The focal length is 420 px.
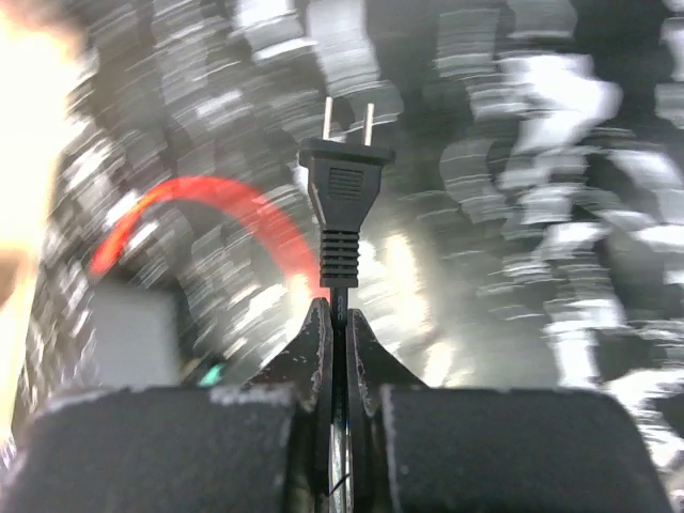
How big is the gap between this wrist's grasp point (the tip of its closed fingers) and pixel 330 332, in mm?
37

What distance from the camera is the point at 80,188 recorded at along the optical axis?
366mm

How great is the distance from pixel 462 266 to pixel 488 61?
10.1 cm

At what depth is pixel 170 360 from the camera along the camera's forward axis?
1.113 feet

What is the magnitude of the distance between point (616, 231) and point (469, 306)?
7.7 centimetres

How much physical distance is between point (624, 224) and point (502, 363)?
0.091 m

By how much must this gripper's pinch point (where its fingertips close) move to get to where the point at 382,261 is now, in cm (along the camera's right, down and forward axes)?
(2.3, -1.9, 9.5)

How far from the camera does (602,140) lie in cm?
18.0

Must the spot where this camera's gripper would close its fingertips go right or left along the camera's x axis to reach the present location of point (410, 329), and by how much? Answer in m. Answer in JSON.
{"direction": "right", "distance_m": 0.040}

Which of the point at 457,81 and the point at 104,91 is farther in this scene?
the point at 104,91

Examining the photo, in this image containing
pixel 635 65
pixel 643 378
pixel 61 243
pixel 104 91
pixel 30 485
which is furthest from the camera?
pixel 61 243

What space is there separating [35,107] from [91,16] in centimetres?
8.2

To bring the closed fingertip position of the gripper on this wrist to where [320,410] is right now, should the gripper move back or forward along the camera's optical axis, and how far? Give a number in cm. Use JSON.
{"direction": "back", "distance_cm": 8.8}

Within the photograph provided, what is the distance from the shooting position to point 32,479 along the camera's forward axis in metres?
0.030

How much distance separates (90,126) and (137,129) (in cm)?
5.9

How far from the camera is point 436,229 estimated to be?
0.737 ft

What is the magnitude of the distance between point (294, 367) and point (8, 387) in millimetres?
606

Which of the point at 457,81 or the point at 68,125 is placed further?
the point at 68,125

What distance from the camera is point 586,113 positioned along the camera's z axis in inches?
7.12

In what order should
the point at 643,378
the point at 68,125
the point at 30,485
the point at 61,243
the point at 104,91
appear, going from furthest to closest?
1. the point at 61,243
2. the point at 68,125
3. the point at 104,91
4. the point at 643,378
5. the point at 30,485

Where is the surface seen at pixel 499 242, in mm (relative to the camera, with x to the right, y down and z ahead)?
(77, -10, 211)

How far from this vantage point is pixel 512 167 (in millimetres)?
200

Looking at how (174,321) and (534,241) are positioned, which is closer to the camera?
(534,241)

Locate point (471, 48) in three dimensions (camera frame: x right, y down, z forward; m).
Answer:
(0.059, -0.100, 0.196)

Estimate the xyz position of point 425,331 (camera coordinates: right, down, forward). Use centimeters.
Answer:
(4.6, 4.1, 24.2)

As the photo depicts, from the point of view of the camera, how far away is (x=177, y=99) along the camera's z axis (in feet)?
0.948

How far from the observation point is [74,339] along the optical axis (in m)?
0.433
